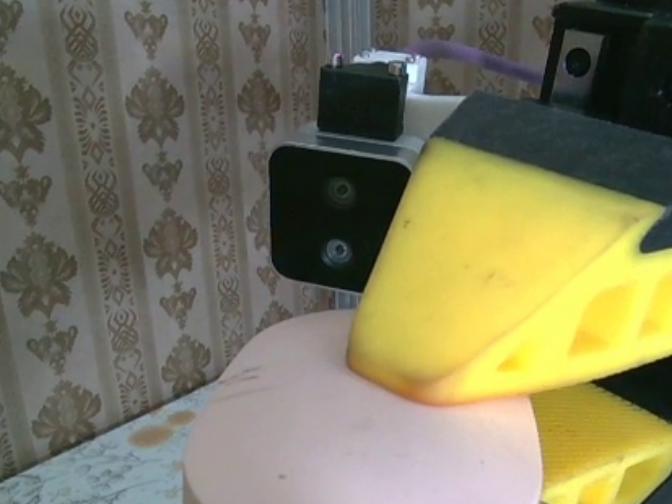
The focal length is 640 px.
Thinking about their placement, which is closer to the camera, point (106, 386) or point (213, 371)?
point (106, 386)

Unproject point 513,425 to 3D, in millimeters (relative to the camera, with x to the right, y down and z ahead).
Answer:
(21, 20, 72)

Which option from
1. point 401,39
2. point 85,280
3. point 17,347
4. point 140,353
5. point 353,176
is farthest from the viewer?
point 401,39

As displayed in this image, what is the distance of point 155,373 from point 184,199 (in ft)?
0.602

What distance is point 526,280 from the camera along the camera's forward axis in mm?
72

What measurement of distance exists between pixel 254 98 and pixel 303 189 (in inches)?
23.36

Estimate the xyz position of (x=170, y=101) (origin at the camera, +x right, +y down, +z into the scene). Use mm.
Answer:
(-163, -147, 641)

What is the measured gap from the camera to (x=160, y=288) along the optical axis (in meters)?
0.654

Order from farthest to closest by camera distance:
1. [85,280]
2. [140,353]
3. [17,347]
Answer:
[140,353] > [85,280] > [17,347]

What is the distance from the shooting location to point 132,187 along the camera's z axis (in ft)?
2.027

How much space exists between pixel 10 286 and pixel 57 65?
18.9 centimetres

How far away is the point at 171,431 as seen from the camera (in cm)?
59.2

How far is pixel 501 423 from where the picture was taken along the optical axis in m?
0.072

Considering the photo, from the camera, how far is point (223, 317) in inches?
28.62

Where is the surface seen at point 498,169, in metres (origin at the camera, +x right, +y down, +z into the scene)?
(0.020, -0.010, 0.080)

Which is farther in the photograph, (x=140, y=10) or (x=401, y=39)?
(x=401, y=39)

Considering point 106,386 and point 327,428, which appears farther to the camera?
point 106,386

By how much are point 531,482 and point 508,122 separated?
5.2 cm

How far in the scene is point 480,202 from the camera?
7.9 cm

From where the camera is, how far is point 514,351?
7.3cm

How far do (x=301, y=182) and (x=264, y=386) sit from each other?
0.316 ft

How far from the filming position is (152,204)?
0.636 meters
